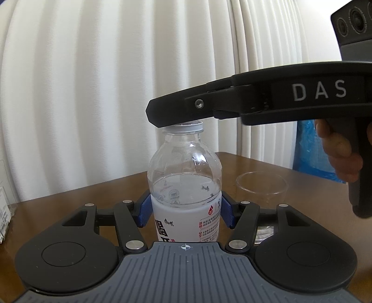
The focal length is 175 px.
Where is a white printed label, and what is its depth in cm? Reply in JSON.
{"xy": [186, 223], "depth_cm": 11.1}
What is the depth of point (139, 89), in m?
0.474
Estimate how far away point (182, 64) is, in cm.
52.4
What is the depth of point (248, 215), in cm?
8.5
